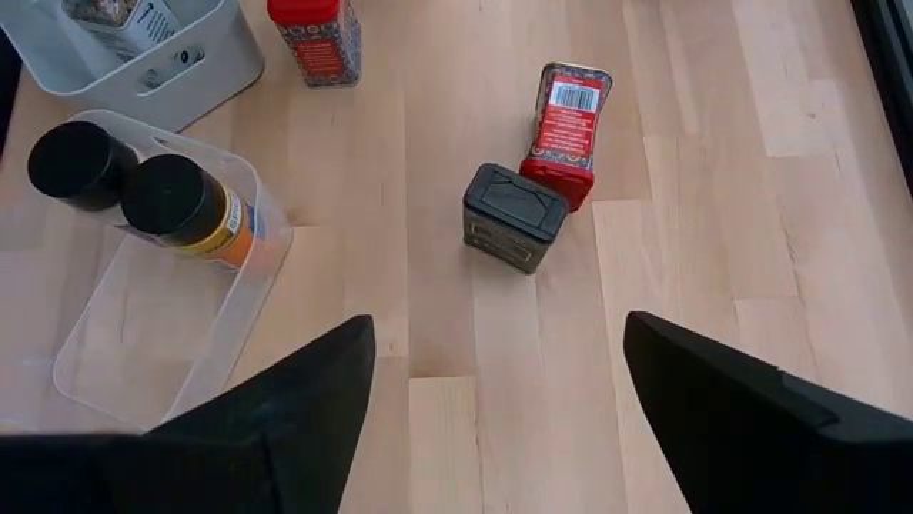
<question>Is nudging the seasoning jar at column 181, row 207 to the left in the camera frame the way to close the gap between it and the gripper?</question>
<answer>no</answer>
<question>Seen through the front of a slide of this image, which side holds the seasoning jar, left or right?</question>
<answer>left</answer>
